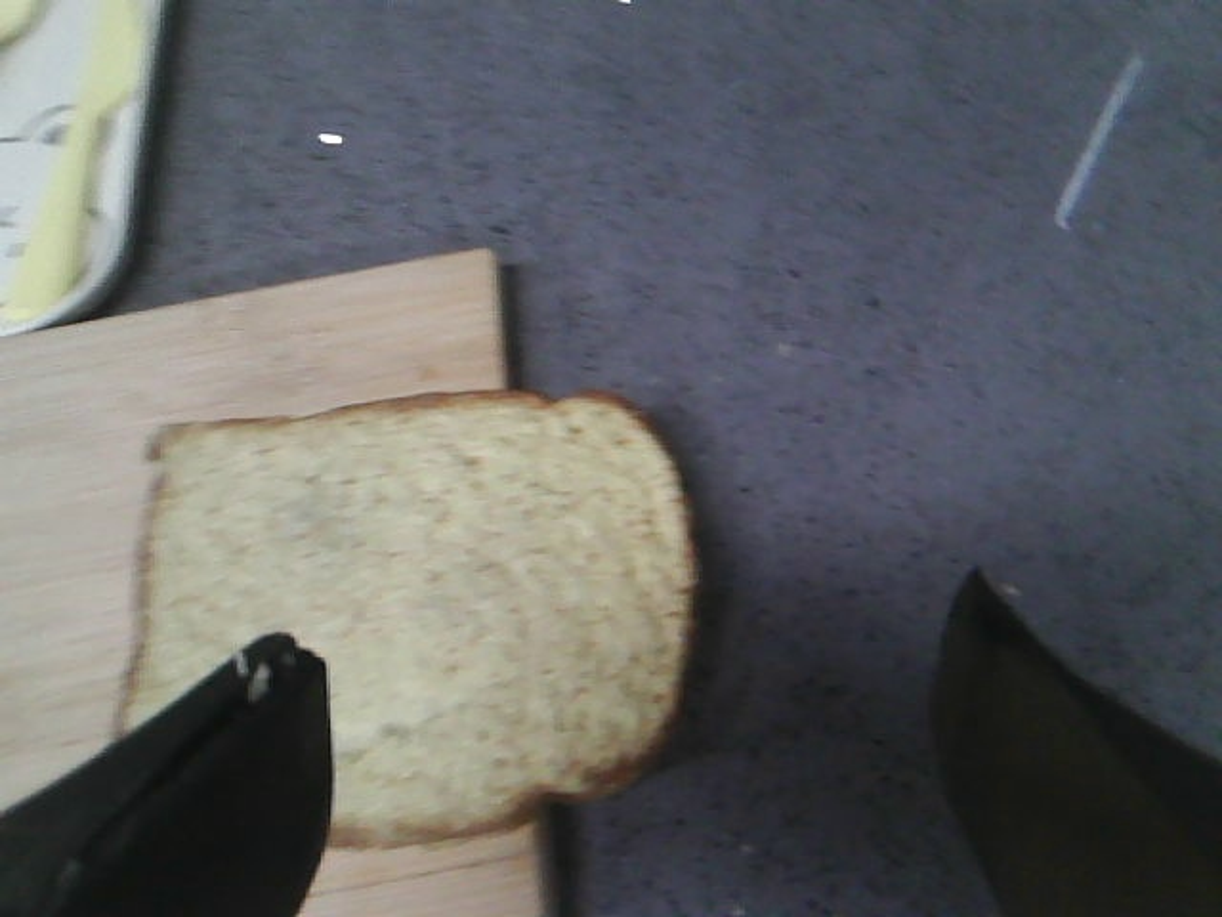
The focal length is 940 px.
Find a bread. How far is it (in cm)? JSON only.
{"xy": [482, 562], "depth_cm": 23.8}
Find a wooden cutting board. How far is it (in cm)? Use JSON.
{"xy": [401, 329], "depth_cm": 28.8}
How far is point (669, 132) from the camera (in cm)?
33.2
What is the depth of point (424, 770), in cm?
21.8
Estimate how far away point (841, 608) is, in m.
0.256
